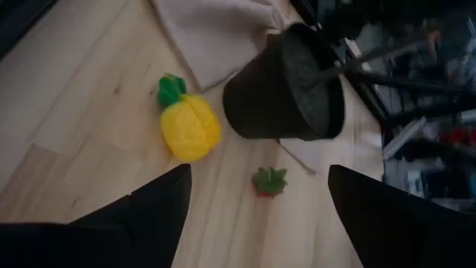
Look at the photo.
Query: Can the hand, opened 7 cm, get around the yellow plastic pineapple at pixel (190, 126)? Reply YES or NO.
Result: YES
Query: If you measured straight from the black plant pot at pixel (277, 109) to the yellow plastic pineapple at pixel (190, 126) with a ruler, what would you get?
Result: ~8.0 cm
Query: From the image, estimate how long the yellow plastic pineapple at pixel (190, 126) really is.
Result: ~7.6 cm
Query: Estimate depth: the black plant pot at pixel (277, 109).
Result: ~22.1 cm
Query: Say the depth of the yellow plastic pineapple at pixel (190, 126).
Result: ~19.4 cm
